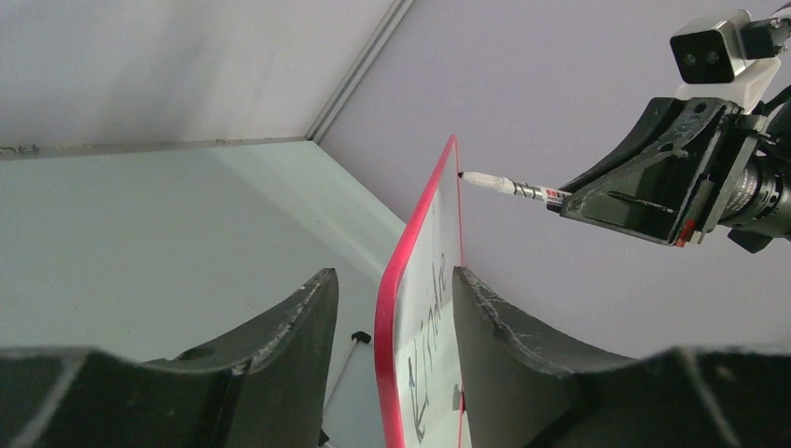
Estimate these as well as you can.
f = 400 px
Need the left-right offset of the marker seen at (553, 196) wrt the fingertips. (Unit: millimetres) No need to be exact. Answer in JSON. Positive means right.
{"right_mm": 109}
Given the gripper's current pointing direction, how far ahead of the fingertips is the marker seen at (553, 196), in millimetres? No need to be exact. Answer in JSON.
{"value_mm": 111}
